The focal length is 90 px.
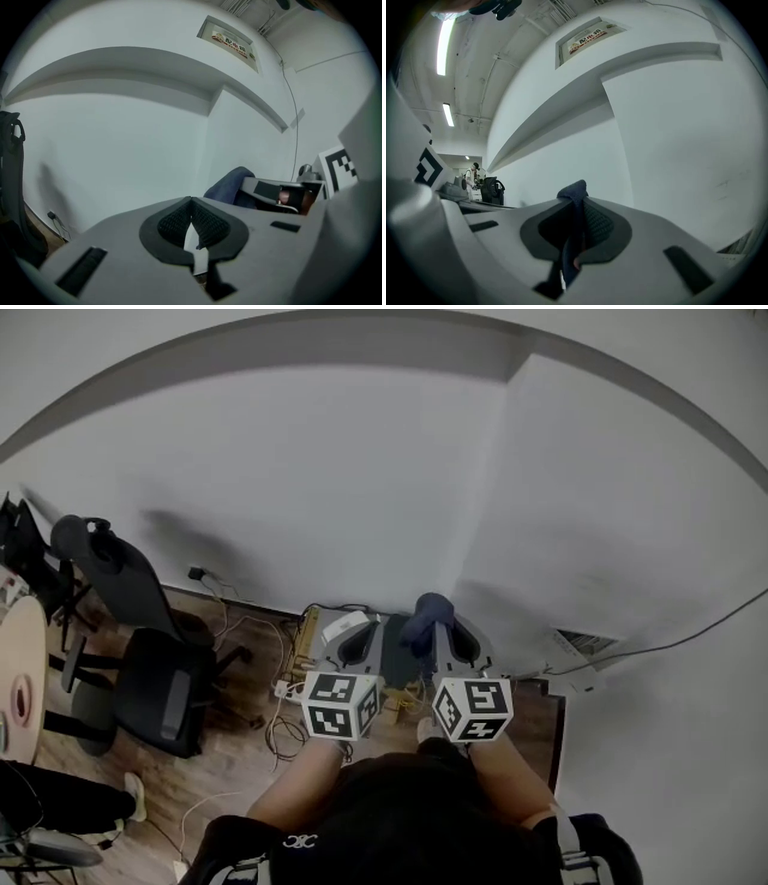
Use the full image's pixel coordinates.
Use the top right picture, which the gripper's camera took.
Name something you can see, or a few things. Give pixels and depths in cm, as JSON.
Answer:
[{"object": "cloth", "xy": [574, 192], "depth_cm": 9.9}]

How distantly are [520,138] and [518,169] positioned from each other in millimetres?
396

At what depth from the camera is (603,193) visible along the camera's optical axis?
41.1 cm

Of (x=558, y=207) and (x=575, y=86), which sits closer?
(x=558, y=207)

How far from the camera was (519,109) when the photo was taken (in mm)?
643

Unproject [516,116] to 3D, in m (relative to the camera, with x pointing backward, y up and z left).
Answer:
(-0.664, 0.315, 0.537)

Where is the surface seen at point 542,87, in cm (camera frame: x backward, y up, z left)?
(-46.6, 40.7, 22.5)

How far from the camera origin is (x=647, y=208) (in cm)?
21.7

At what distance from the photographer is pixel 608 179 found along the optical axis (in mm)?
404

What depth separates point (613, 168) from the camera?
394mm

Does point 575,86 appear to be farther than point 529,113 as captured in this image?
No

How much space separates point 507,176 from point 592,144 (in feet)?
4.892

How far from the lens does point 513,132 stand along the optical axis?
26.25 inches

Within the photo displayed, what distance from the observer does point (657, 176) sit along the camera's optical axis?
0.209m

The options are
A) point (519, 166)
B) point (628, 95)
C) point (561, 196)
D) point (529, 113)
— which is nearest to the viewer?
point (561, 196)

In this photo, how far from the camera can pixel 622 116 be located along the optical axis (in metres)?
0.272

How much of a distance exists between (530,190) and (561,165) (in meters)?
0.530

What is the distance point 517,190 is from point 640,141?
1335 mm
